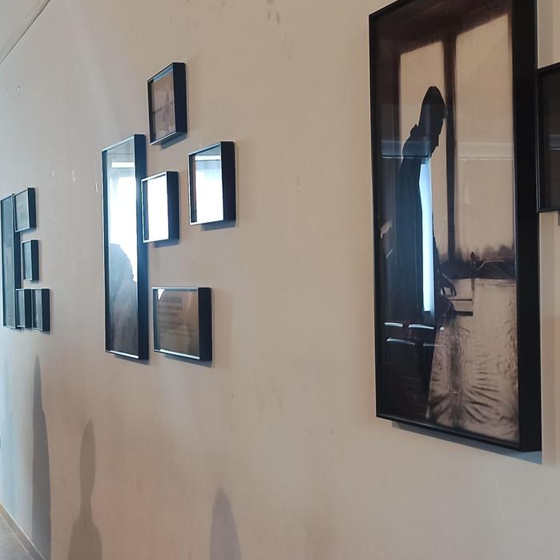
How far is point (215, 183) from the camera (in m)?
2.84
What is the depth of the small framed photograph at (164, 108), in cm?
319.1
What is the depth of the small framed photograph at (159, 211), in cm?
327.9
